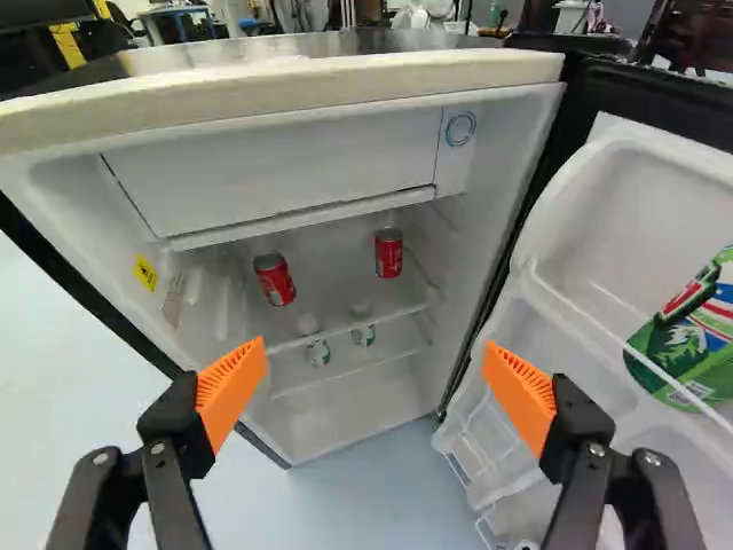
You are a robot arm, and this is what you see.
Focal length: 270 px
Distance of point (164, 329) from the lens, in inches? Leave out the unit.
11.2
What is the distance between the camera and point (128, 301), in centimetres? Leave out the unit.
24.3
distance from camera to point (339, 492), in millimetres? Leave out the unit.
639
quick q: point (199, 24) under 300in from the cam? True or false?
True.
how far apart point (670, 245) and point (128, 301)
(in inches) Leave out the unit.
17.6
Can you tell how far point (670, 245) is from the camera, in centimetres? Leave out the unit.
19.9
